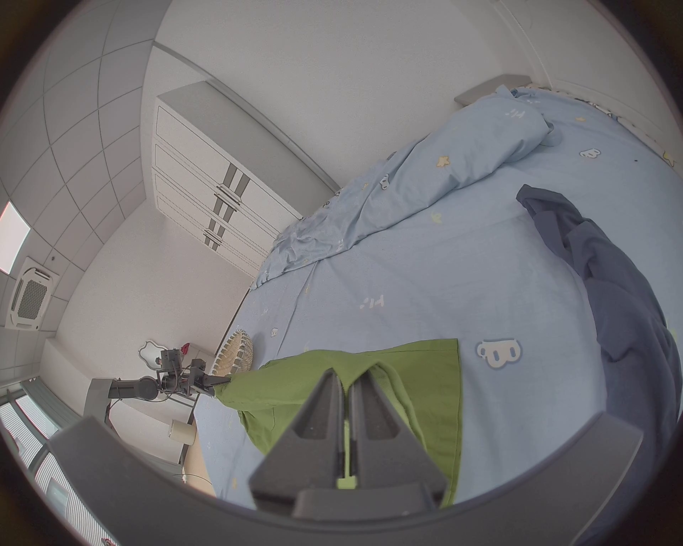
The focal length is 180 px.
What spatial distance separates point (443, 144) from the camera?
14.39 inches

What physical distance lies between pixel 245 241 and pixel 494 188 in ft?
6.491

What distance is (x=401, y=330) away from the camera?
0.890 feet

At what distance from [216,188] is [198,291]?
7.174 feet

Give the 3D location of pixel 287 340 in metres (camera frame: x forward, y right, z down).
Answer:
(0.502, -0.153, 0.192)

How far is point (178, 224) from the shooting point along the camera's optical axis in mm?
1854

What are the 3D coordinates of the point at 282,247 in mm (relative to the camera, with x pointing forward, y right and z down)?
(926, -299, -136)

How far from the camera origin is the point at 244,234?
166.6 centimetres

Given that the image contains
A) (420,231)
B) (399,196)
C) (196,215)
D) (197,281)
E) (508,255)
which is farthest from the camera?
(197,281)

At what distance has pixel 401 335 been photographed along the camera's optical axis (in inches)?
10.48

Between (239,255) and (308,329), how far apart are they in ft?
6.452

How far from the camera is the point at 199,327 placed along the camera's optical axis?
8.479 ft

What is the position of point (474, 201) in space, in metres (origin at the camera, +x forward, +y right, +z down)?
(0.300, 0.265, -0.142)

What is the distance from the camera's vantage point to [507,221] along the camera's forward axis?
226 millimetres

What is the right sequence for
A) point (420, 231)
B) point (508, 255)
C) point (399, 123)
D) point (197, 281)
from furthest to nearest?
point (197, 281)
point (399, 123)
point (420, 231)
point (508, 255)

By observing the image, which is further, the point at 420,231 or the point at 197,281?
the point at 197,281

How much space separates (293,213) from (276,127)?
78.0cm

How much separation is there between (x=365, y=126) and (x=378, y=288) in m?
1.305

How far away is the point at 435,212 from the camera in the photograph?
0.367m

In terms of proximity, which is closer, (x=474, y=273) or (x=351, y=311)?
(x=474, y=273)

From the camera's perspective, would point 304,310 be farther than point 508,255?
Yes

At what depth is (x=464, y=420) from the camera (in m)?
0.139

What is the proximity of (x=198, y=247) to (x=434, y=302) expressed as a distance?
287.4 centimetres
